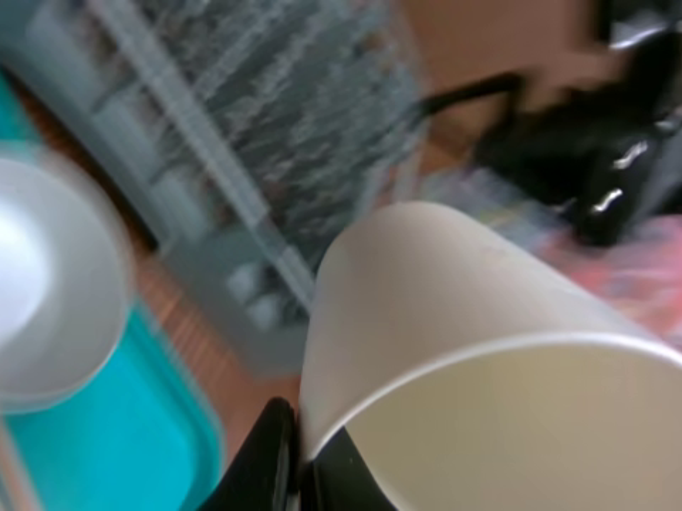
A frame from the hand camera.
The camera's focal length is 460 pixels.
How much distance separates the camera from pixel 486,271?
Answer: I'd estimate 3.5 in.
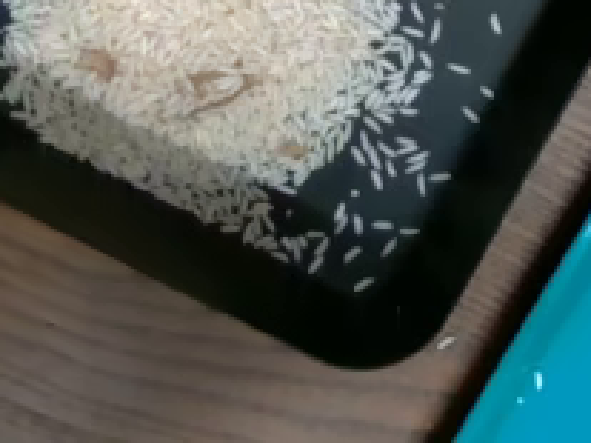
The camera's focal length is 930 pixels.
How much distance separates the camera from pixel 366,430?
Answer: I'd estimate 11.7 in.
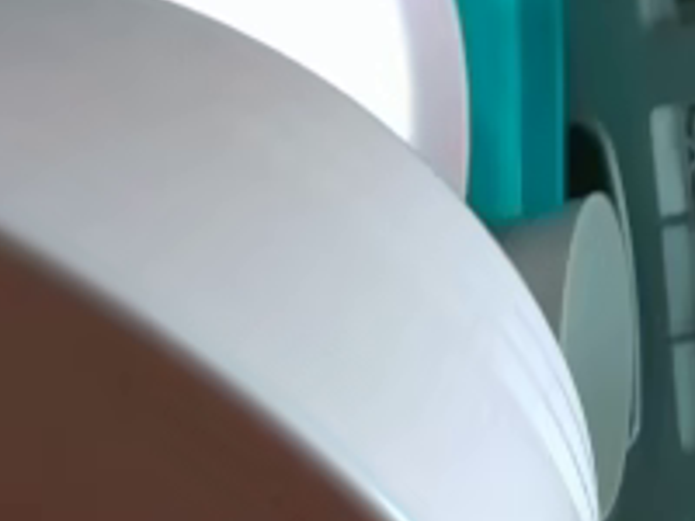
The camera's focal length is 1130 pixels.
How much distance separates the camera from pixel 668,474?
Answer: I'd estimate 19.5 in.
